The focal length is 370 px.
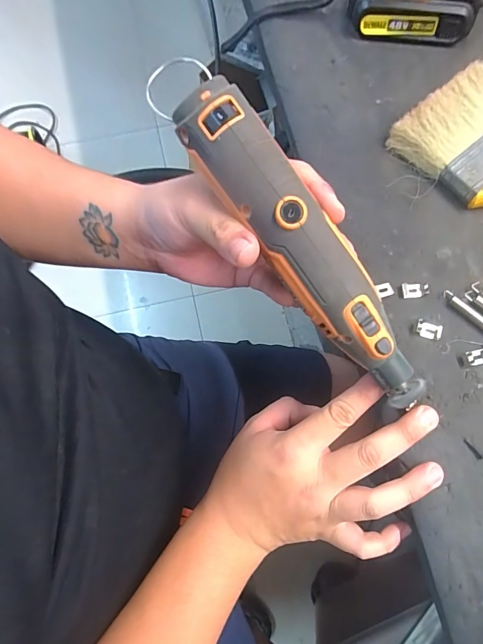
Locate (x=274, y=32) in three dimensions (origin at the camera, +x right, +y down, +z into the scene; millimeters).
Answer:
(37, -266, 396)

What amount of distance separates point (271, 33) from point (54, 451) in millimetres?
411

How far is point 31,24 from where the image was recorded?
1660 mm

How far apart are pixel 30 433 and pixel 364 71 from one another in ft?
1.32

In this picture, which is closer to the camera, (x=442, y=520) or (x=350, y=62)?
(x=442, y=520)

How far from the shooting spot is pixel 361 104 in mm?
354

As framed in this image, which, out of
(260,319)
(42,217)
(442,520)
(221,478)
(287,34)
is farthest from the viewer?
(260,319)

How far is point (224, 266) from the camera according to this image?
31.3cm

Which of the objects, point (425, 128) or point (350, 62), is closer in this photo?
point (425, 128)

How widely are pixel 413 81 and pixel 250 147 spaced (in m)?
0.23

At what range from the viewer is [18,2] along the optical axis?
1637mm

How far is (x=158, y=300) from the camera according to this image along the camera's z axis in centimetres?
114.4

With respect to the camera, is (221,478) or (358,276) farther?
(221,478)

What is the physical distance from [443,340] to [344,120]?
0.21 metres

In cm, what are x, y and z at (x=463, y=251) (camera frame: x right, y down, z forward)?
(18.2, -5.4, 29.2)

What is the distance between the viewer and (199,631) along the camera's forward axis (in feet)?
0.81

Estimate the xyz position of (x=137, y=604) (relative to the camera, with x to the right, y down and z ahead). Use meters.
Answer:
(-0.076, 0.212, 0.257)

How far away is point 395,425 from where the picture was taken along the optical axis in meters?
0.24

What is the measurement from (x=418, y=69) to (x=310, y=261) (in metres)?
0.27

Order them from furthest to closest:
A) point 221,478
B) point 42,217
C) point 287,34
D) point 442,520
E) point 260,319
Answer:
point 260,319 > point 287,34 > point 42,217 > point 221,478 > point 442,520

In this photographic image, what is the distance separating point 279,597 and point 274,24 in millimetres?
1072

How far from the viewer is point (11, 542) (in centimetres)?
19.5

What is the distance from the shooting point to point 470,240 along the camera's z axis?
11.63 inches
